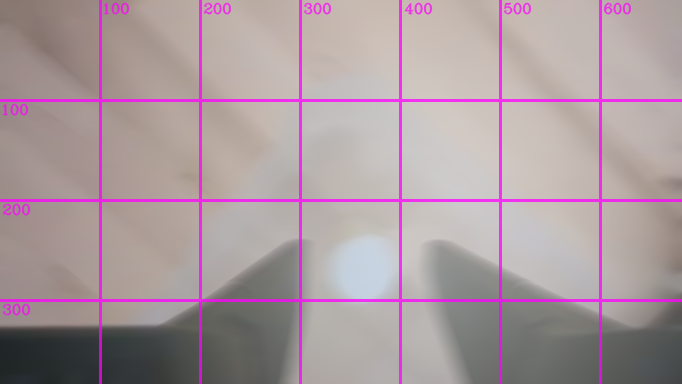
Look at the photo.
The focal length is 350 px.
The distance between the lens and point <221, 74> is 7.6 in.
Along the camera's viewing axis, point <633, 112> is 7.8 in out.
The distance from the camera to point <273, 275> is 3.1 in.
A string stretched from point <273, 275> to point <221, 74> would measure 5.9 in.
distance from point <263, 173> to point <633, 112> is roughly 8.6 in
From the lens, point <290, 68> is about 7.6 in away.
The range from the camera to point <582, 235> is 8.2 in.
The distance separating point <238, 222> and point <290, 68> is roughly 3.7 in.
